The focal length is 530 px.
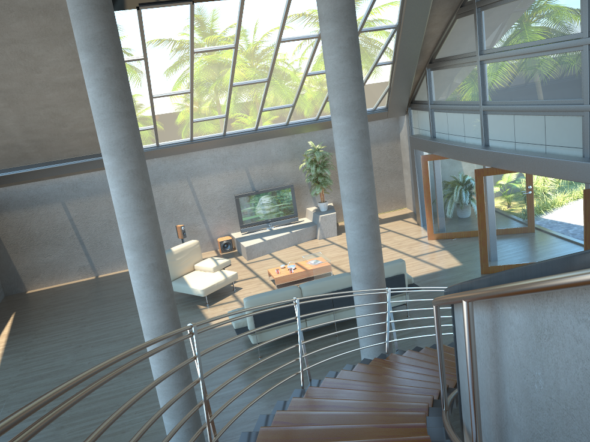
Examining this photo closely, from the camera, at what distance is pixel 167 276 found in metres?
5.31

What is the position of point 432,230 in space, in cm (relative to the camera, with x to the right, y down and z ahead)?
(315, 22, 1220)

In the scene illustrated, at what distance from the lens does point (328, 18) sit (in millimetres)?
5245

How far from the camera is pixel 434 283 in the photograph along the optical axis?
977cm

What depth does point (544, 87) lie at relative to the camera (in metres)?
8.09

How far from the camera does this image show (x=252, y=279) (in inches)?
448

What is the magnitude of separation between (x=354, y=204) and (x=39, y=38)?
5.39 meters

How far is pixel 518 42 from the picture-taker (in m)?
8.46

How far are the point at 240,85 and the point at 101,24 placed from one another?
5.84 m

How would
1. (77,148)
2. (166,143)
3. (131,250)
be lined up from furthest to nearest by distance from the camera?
(166,143) → (77,148) → (131,250)

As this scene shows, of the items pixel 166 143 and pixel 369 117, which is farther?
pixel 369 117

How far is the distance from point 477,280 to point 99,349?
837 cm

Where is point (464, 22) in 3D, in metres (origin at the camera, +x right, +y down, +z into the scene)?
(3.15, -3.70, 9.90)

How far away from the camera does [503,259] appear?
9.74 meters

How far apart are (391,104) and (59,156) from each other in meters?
7.71

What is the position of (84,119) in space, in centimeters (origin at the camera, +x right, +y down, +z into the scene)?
(-402, -194, 1016)

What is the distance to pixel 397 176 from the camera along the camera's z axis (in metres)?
15.2

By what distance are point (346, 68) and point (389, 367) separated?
3012mm

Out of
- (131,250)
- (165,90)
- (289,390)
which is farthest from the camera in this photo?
(165,90)

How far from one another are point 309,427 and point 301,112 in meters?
9.95

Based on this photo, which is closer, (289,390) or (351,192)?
(351,192)

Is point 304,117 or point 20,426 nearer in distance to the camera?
point 20,426

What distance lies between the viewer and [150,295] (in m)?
5.20
